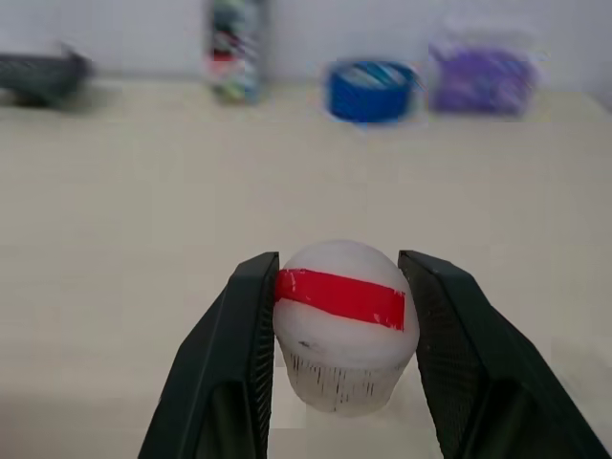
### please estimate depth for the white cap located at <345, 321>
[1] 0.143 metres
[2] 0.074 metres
[2] 0.074 metres

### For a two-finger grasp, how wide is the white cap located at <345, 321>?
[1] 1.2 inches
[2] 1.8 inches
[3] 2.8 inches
[1] 1.2 inches

